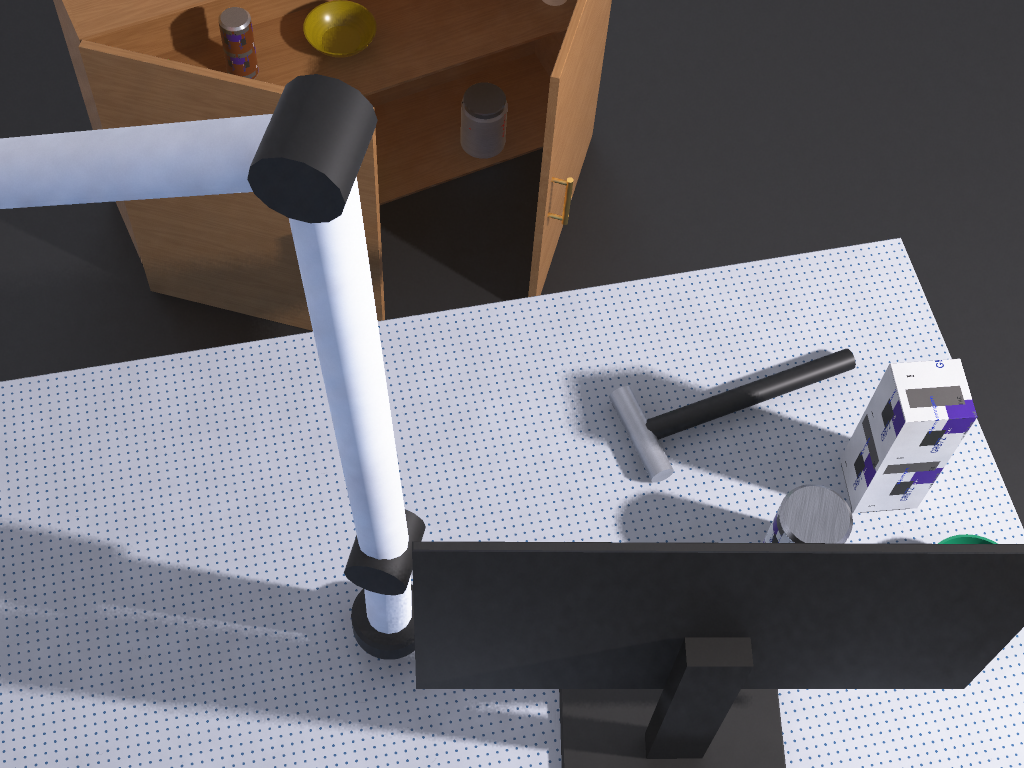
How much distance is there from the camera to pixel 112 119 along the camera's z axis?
229.3 cm

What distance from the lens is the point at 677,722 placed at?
135.8 centimetres

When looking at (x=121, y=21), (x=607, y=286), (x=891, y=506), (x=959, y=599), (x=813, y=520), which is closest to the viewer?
(x=959, y=599)

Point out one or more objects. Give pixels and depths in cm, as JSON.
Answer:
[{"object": "hammer", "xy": [714, 407], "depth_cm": 164.3}]

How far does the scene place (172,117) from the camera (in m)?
2.250

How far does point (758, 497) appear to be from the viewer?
161.8 cm

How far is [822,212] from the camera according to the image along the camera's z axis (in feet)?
9.446

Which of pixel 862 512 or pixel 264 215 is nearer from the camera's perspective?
pixel 862 512

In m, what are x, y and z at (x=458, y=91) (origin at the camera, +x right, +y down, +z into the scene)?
(-0.107, -0.583, 2.980)

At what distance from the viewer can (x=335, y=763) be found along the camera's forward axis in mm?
1453

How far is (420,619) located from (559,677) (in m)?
0.187

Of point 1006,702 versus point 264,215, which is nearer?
point 1006,702

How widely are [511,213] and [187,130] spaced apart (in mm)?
1975

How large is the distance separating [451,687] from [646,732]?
0.750 ft

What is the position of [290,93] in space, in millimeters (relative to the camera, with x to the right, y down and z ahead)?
(-128, -168, 863)

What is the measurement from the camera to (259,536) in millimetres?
1568

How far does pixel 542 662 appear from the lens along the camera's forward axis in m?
1.291

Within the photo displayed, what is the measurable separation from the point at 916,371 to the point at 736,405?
242 millimetres
